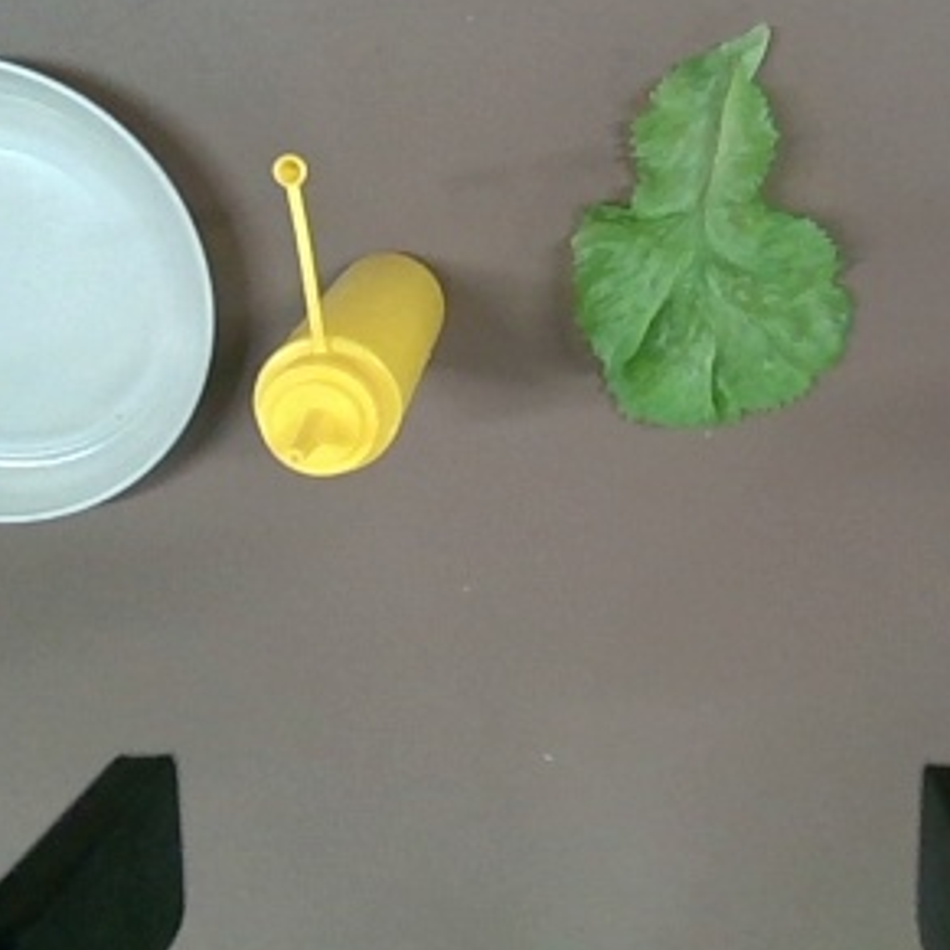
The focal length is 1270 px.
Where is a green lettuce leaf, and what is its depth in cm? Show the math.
Location: (710, 246)
Edges: (648, 100), (751, 414)
Size in the image = sqrt((751 - 648)^2 + (414 - 100)^2) = 330 px
Actual size ≈ 14.2 cm
Distance = focal length * actual size / size in the image = 1270 * 14.2 / 330 = 54.6 cm
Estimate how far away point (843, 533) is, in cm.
57.7
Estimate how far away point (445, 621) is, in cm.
58.6
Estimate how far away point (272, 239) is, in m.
0.537
